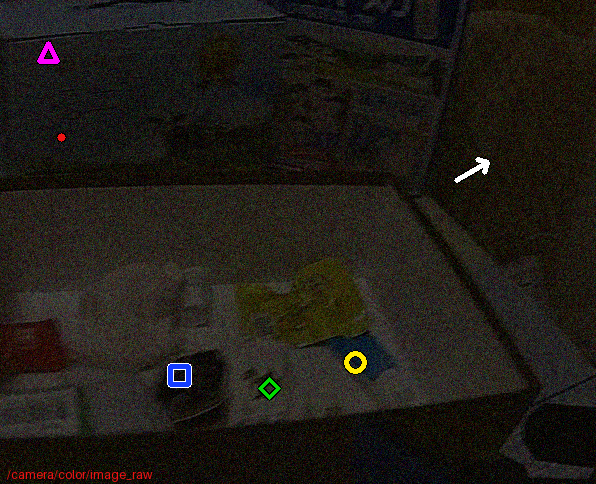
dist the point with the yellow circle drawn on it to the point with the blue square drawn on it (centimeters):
14.8
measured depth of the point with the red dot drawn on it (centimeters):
52.5
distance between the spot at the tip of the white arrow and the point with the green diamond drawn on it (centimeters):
59.3
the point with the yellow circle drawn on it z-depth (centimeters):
49.8
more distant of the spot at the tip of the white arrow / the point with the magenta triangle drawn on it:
spot at the tip of the white arrow
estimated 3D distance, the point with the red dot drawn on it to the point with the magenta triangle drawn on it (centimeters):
8.3
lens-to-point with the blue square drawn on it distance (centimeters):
42.2
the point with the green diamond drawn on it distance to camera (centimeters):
44.2
